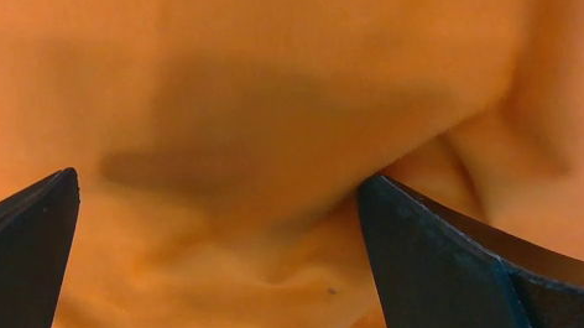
Counting only the direction the gripper points, the cloth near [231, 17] is ahead of the jaw tips by 2.7 centimetres.
Lining my fingers up with the cloth takes a sideways move of 0.4 centimetres right.
